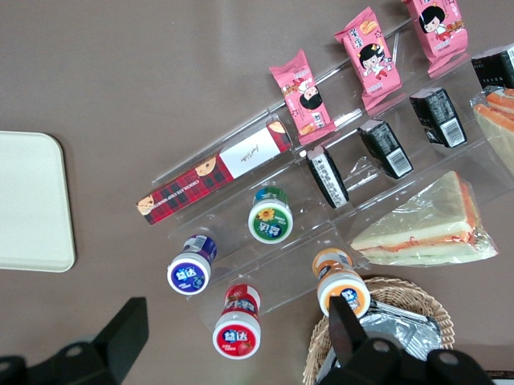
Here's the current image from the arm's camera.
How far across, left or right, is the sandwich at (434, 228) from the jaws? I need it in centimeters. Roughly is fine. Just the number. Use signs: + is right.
18
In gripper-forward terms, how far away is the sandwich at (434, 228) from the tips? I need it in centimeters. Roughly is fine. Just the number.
15
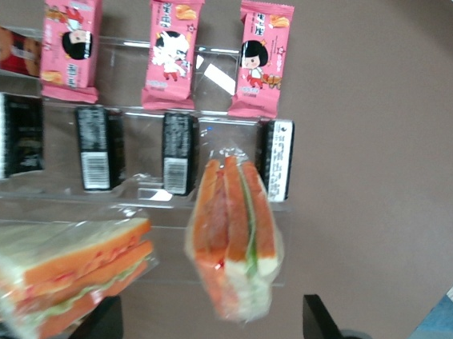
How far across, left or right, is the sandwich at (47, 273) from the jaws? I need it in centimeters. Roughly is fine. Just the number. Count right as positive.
-10
